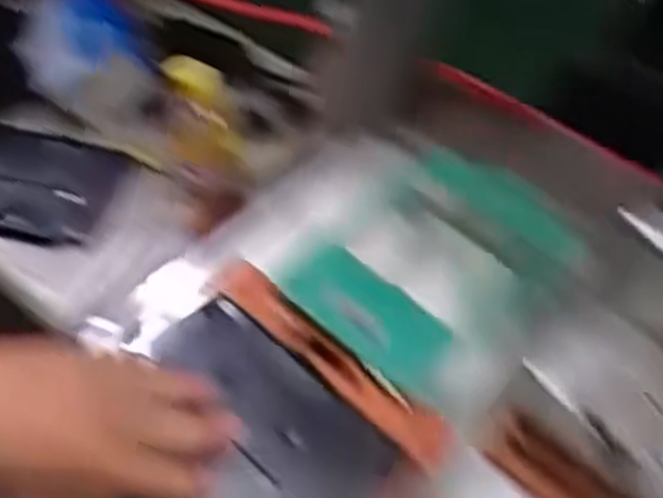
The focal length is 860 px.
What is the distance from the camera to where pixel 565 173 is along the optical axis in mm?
763

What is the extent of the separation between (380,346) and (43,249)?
45.9 centimetres

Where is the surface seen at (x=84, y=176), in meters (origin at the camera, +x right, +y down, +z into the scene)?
(-0.272, -0.079, 0.939)

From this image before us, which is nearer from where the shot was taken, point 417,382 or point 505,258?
point 417,382

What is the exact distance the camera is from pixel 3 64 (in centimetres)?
96.7

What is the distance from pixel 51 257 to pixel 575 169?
0.517 metres

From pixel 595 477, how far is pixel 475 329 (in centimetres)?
16.5

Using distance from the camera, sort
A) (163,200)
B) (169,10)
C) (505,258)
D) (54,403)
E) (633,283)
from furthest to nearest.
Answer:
(169,10) > (163,200) > (505,258) > (633,283) > (54,403)

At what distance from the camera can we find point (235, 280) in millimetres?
588

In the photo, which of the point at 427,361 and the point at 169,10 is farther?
the point at 169,10

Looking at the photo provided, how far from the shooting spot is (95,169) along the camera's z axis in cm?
95.1

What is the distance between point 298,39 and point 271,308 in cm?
48.4

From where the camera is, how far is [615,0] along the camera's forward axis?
1203 millimetres

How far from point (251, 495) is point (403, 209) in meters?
0.291

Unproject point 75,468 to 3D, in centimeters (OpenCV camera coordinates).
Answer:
(-12.7, 10.9, 42.2)

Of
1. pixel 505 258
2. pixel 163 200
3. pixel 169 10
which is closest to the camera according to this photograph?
pixel 505 258

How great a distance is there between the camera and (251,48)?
1.055 metres

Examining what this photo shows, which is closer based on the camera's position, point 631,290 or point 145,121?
point 631,290

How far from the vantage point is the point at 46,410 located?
0.434 m

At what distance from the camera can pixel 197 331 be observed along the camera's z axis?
0.572 metres

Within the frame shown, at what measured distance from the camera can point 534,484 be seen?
1.847 ft

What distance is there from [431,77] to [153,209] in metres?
0.327

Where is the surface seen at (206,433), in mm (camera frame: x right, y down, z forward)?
(-71, 105, 486)
